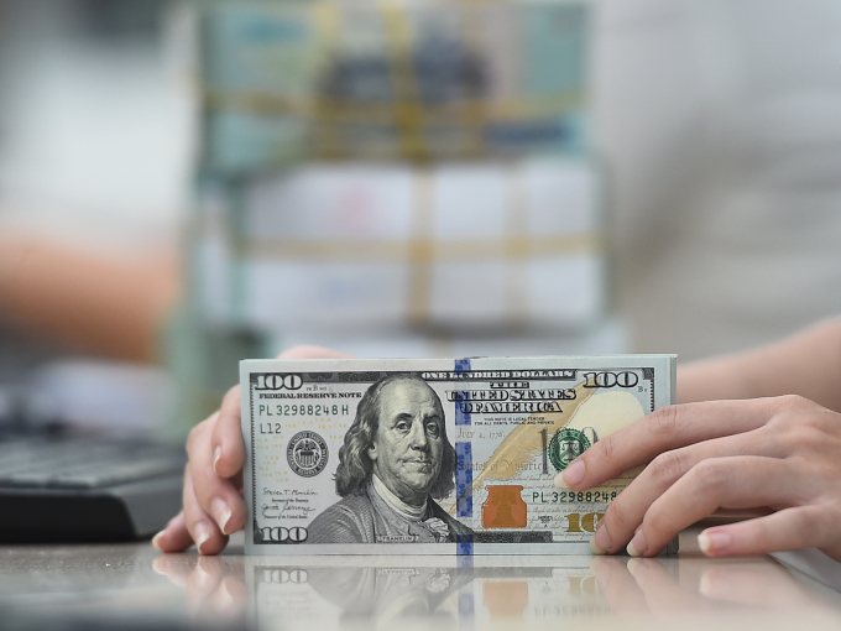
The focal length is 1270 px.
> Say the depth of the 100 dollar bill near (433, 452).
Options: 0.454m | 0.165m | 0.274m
0.454m
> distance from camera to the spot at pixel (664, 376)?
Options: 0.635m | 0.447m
0.447m
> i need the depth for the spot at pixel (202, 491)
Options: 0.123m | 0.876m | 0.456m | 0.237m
0.456m
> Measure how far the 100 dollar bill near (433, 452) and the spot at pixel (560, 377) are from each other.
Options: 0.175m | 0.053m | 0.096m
0.053m
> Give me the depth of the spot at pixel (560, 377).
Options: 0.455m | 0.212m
0.455m
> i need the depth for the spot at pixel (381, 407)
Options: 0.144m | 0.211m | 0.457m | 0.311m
0.457m
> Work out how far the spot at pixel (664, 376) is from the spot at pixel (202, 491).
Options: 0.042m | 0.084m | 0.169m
0.169m
